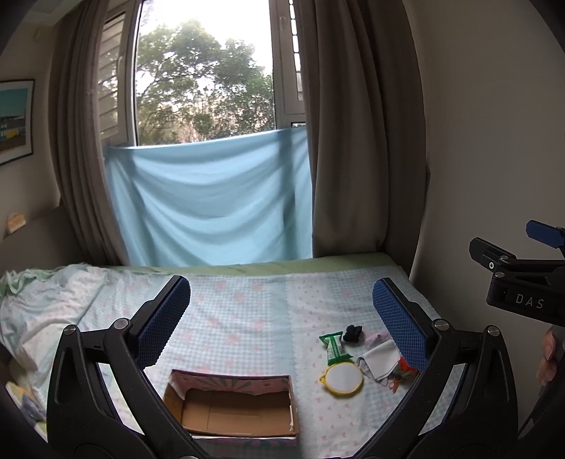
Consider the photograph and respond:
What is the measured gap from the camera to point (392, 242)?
3.309 feet

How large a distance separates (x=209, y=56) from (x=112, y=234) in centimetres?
119.9

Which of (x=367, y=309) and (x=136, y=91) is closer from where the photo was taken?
(x=367, y=309)

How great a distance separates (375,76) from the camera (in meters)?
0.704

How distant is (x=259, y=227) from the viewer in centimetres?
121.9

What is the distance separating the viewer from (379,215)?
36.97 inches

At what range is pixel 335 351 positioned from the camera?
0.539 m

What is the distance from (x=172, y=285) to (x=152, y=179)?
4.048ft

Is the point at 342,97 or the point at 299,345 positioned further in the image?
the point at 342,97

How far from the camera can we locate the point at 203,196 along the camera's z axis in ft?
3.715

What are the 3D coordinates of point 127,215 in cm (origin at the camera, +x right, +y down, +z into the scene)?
(-101.2, -2.4, 116.3)

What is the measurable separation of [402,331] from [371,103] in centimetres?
90.7

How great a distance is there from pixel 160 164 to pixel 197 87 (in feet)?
1.643

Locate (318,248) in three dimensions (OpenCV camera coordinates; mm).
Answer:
(183, 149, 1079)

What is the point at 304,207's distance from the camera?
118.8 cm

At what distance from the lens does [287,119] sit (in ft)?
3.443

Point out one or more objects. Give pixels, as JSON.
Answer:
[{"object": "open cardboard box", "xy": [233, 406]}]

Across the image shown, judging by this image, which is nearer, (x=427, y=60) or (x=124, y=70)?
(x=427, y=60)
